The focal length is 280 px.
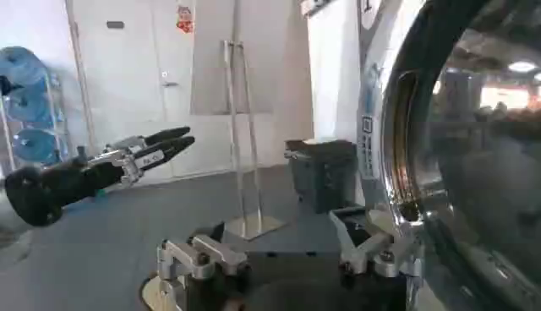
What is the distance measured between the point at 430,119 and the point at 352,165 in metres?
1.421

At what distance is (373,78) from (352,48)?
1.422 m

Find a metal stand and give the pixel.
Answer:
(240,144)

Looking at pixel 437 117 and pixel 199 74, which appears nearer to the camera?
pixel 437 117

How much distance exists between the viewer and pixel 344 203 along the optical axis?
1829 millimetres

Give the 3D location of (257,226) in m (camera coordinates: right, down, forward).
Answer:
(-0.097, 0.380, 1.643)

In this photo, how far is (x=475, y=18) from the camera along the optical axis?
0.339 meters

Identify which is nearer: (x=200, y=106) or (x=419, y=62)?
(x=419, y=62)

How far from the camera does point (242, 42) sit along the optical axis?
4.712 feet

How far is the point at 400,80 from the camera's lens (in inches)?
14.61

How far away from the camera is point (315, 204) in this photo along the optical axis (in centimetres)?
177.5

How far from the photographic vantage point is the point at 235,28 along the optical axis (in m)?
1.385

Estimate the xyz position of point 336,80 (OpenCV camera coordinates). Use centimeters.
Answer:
(42.0, -53.6, 186.6)

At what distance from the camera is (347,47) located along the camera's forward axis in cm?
170.0

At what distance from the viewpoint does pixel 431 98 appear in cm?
40.0

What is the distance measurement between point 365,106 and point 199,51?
3.672 ft

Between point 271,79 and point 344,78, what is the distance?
48.9 cm
